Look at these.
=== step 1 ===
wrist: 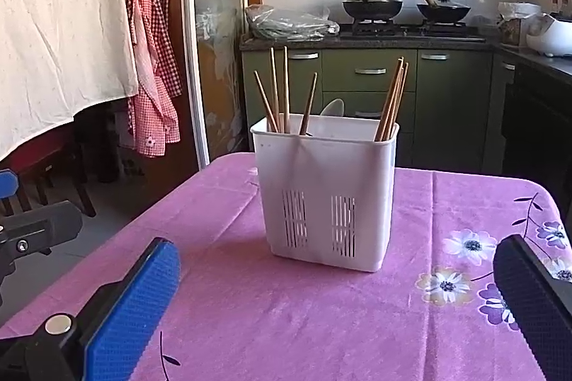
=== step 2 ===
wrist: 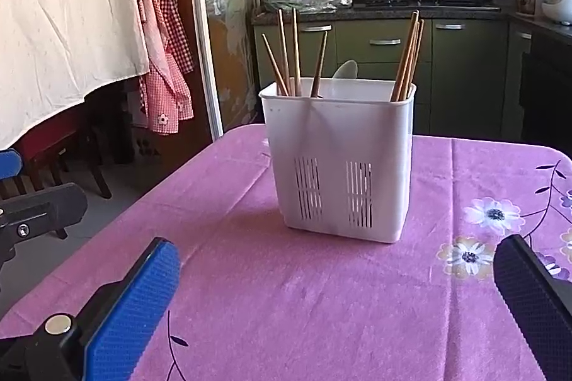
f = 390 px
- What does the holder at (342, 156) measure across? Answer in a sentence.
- I'd estimate 5.4 in.
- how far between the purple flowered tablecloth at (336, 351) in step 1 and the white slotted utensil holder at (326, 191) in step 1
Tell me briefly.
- Roughly 6.2 in in a straight line.
